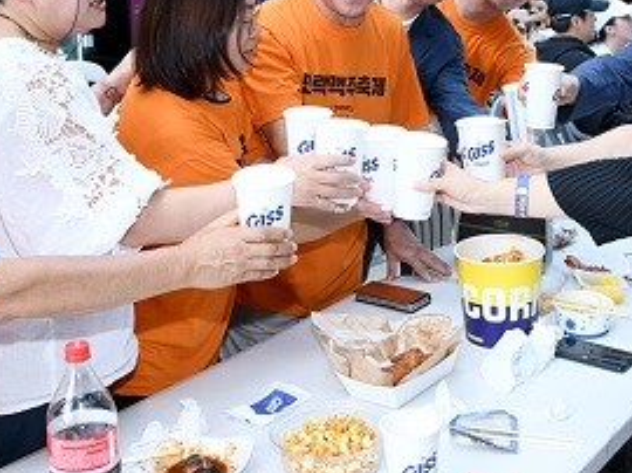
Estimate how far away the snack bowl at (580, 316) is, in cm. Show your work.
Opposite edges: (554, 306), (615, 306)
Physical size parallel to the image plane ≈ 15.5 cm
Size in pixels = 615 - 554 = 61 px
Focal length ≈ 990 px
Depth = focal length * physical size / size in pixels = 990 * 15.5 / 61 = 251.6 cm
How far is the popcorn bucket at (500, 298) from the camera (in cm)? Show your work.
Opposite edges: (492, 233), (492, 347)
Physical size parallel to the image plane ≈ 27.1 cm
Size in pixels = 347 - 233 = 114 px
Depth = focal length * physical size / size in pixels = 990 * 27.1 / 114 = 235.3 cm
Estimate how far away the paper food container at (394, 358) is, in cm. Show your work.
Opposite edges: (311, 328), (460, 334)
Physical size parallel to the image plane ≈ 34.0 cm
Size in pixels = sqrt((460 - 311)^2 + (334 - 328)^2) = 149 px
Depth = focal length * physical size / size in pixels = 990 * 34.0 / 149 = 225.9 cm
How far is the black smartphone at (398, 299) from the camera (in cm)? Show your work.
Opposite edges: (358, 288), (428, 305)
Physical size parallel to the image plane ≈ 20.0 cm
Size in pixels = sqrt((428 - 358)^2 + (305 - 288)^2) = 72 px
Depth = focal length * physical size / size in pixels = 990 * 20.0 / 72 = 275.0 cm
